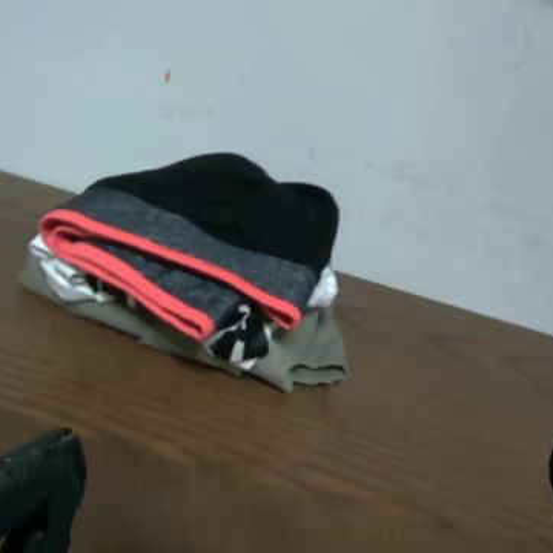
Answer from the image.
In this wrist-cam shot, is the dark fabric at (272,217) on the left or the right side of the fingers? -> left
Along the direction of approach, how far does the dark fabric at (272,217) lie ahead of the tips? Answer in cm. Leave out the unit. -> 31.7
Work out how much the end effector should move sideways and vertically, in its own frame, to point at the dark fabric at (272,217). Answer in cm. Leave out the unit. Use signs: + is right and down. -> [-4.0, 6.4]
